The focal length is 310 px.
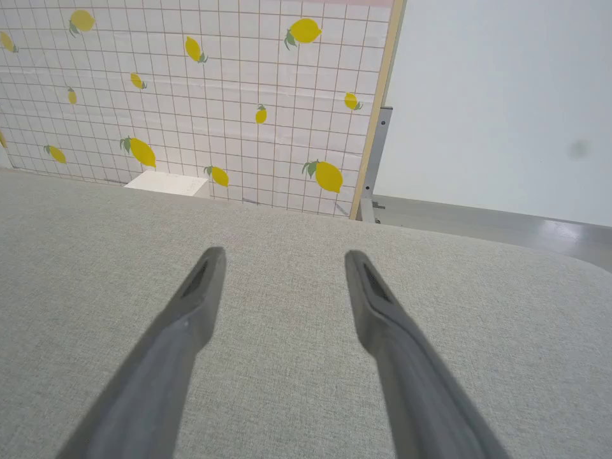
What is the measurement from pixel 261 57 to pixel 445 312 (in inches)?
29.02

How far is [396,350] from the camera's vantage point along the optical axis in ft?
0.249

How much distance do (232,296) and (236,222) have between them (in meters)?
0.138

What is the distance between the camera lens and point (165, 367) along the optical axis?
6.4 cm

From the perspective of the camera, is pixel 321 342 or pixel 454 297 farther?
pixel 454 297

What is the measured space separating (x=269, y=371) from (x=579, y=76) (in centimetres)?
112.2

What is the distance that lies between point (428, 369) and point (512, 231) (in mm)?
1284

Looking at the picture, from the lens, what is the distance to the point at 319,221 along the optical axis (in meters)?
0.429

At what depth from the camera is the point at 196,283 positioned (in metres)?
0.089

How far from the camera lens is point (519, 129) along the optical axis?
975mm

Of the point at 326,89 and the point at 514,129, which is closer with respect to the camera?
the point at 326,89

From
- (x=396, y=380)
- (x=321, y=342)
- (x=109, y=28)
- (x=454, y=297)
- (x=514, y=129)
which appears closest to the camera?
(x=396, y=380)

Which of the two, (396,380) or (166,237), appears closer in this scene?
(396,380)

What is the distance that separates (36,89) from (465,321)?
1.271m

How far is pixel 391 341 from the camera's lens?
0.079 metres

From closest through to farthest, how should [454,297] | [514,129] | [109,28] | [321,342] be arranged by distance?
[321,342] → [454,297] → [109,28] → [514,129]

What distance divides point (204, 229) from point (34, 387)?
8.68 inches

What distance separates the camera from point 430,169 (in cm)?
107.7

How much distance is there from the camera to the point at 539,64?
87.8 cm

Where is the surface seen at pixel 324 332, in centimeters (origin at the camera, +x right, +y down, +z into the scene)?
(1.5, 8.5, 26.4)

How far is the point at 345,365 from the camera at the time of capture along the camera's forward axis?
24.1cm

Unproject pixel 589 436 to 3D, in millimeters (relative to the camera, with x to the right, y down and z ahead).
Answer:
(193, 141, 223)

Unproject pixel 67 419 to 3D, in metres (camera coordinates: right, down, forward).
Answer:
(-0.154, 0.123, 0.184)
